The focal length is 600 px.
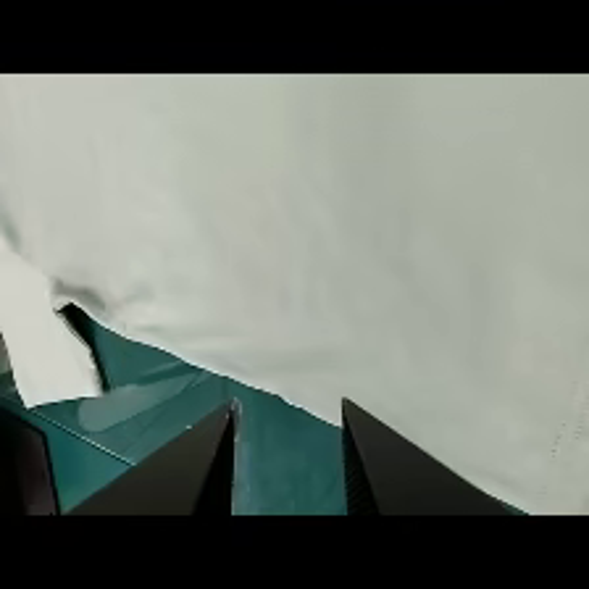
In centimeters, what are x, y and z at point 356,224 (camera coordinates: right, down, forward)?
(4.7, -4.8, 28.3)

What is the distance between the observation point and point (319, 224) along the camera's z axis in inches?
11.69

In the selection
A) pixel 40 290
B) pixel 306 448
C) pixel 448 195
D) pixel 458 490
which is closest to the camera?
pixel 458 490

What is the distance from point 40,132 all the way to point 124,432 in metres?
0.24

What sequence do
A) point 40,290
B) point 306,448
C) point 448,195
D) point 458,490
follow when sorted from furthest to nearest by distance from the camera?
point 40,290 > point 306,448 > point 448,195 > point 458,490

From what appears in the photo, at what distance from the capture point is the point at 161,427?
1.499 ft

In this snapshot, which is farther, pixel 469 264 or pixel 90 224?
pixel 90 224

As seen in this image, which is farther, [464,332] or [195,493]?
[464,332]

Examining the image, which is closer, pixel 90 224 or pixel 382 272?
pixel 382 272

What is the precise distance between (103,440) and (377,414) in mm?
295

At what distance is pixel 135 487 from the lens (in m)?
0.11

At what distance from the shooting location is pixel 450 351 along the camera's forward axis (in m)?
0.27

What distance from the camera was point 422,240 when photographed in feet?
0.86

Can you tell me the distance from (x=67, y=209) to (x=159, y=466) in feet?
1.18

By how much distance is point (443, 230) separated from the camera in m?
0.26

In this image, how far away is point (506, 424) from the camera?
0.871 ft

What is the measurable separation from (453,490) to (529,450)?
0.556 ft

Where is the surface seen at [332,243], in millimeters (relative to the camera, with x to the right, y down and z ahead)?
(38, -41, 295)

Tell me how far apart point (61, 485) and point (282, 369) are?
14.73 inches

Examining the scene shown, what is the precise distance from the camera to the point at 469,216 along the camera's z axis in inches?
9.66

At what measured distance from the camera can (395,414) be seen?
11.97 inches

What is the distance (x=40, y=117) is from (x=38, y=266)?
0.13 meters

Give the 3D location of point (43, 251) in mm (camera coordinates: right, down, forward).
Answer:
(-171, -61, 485)
